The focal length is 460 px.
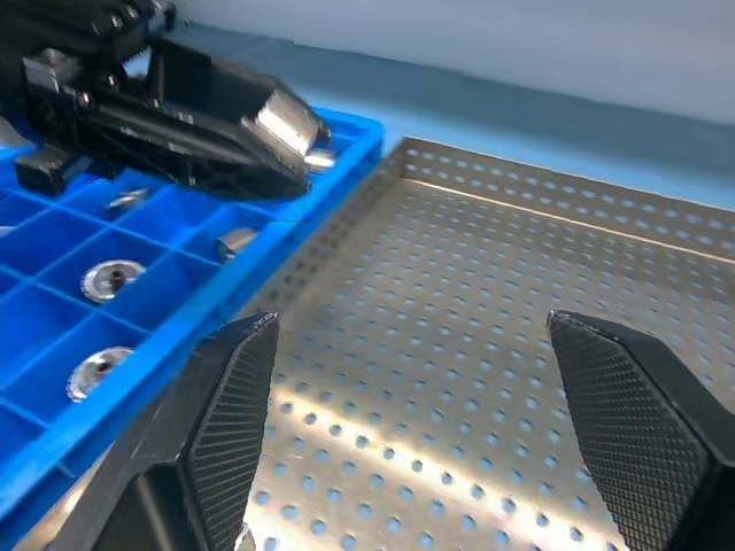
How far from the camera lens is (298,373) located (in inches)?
10.75

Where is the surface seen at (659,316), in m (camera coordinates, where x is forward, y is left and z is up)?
(0.319, -0.215, -0.030)

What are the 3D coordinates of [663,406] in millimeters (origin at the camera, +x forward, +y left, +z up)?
(66, -45, -19)

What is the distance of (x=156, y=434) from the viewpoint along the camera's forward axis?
0.203ft

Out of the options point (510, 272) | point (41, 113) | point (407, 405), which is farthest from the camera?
point (510, 272)

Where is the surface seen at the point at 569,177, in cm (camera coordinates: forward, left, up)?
(37.8, -17.7, 8.2)

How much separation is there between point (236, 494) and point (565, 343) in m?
0.07

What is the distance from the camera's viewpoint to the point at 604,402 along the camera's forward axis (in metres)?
0.08

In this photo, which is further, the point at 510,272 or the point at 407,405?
the point at 510,272

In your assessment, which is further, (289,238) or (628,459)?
(289,238)

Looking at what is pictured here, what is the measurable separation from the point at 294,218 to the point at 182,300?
9.2 centimetres

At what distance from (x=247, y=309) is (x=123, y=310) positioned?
0.07 m

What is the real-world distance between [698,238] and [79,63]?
0.43 metres

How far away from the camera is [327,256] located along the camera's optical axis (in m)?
0.34

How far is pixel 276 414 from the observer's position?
252 millimetres

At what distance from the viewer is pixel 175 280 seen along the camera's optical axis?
0.29 m

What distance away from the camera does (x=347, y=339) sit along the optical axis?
29.5 cm

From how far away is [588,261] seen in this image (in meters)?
0.36

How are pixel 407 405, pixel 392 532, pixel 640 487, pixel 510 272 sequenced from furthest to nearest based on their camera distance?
1. pixel 510 272
2. pixel 407 405
3. pixel 392 532
4. pixel 640 487

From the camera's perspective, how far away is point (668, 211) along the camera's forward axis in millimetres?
361

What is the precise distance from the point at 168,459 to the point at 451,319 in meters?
0.27

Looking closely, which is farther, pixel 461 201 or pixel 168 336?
pixel 461 201

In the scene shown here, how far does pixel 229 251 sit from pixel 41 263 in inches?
5.33
